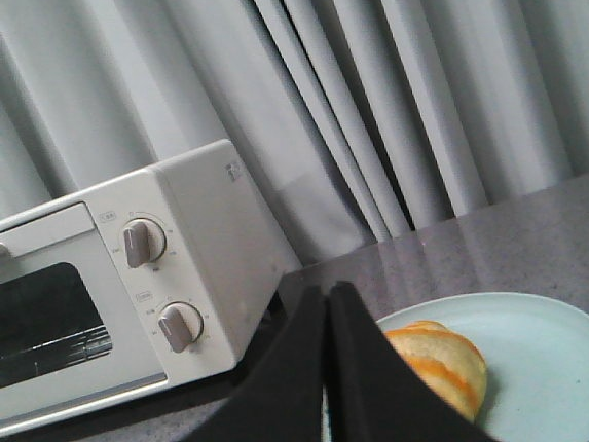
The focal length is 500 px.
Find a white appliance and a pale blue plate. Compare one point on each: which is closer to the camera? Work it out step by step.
White appliance: at (140, 278), depth ≈ 41.3 cm
Pale blue plate: at (553, 362), depth ≈ 31.1 cm
Depths: 31.1 < 41.3
Closer to the camera: pale blue plate
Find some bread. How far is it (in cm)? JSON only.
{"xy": [442, 357], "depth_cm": 29.5}
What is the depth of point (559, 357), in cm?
31.2
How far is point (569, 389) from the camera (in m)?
0.285
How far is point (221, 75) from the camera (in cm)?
70.7
